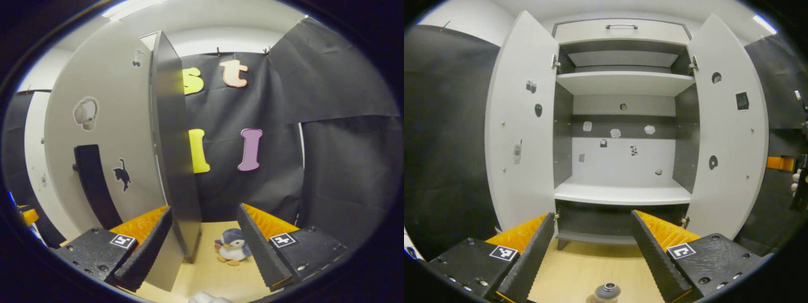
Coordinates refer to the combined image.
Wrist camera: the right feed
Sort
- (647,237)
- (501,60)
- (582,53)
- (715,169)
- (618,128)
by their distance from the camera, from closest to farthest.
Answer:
(647,237)
(501,60)
(715,169)
(582,53)
(618,128)

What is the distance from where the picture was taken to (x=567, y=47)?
427 mm

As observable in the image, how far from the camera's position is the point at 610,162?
27.98 inches

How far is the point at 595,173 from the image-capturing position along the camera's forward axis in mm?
724

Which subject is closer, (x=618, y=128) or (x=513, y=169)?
(x=513, y=169)

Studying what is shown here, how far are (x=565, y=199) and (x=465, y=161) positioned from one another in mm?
710

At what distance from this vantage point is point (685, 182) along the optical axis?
0.533 metres

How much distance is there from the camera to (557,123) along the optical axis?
521 millimetres

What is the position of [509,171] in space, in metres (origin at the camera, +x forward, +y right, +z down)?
(0.262, -0.189, 0.046)

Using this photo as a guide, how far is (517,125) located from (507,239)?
10.38 inches

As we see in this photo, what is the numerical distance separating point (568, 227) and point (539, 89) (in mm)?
551

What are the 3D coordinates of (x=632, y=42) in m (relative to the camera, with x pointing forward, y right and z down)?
(0.397, 0.101, -0.413)

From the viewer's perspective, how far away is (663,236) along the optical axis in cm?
10.0

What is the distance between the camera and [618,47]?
43.5 cm

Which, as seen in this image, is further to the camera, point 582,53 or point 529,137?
point 582,53

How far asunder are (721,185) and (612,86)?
51.9 centimetres

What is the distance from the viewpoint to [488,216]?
751 millimetres

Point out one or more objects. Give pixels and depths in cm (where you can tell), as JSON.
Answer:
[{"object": "cabinet", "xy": [623, 129], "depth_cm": 68.5}, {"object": "table", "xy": [579, 272]}]
